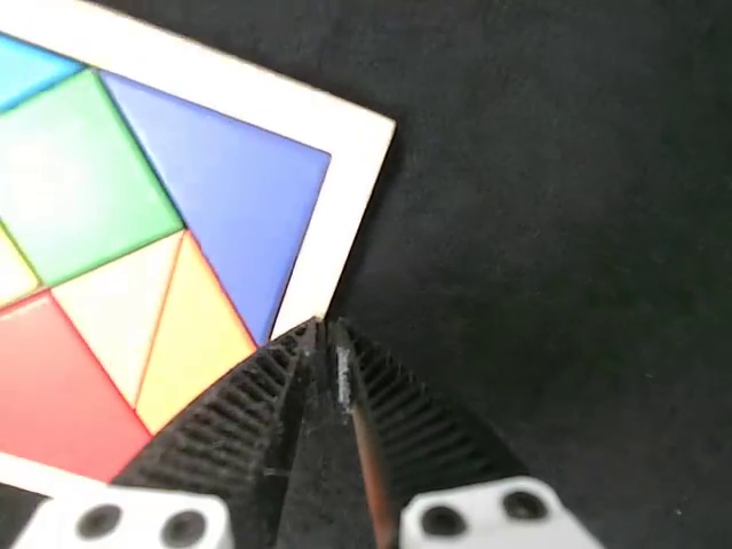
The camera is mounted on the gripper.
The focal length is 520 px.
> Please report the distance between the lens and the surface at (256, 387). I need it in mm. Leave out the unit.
105
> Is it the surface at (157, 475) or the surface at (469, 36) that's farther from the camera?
surface at (469, 36)
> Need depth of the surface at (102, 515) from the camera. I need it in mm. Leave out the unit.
76
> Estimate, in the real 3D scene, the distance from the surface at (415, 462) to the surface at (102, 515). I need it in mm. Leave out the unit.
48
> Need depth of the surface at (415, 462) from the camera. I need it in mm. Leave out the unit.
87
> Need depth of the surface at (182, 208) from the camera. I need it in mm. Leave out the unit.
117
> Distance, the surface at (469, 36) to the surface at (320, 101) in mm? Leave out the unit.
34
